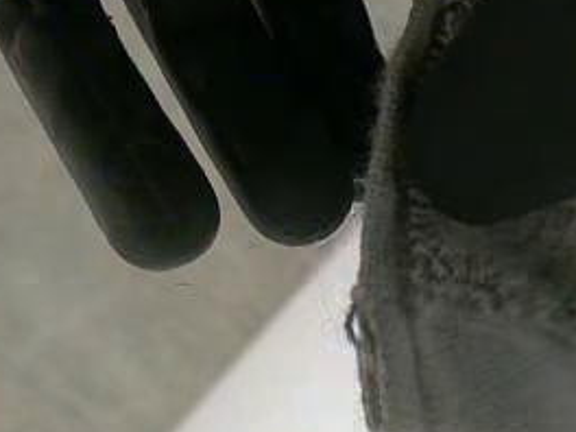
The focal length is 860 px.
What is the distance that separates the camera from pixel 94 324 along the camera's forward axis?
70.4 centimetres

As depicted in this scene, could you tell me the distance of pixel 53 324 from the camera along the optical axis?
699 millimetres

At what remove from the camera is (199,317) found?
28.18 inches

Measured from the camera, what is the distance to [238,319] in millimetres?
721

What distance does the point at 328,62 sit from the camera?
149 mm

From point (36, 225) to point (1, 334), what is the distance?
9.0cm

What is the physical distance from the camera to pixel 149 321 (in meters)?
0.710

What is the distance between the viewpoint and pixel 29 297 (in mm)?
694

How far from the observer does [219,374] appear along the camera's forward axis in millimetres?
723

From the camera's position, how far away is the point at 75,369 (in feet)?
2.315

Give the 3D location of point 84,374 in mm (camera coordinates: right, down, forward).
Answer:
(-162, 128, 708)

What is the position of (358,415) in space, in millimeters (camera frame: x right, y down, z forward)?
(38, 107, 453)

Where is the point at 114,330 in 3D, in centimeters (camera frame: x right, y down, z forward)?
(-13.7, 9.3, 70.7)

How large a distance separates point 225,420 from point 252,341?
0.102 meters
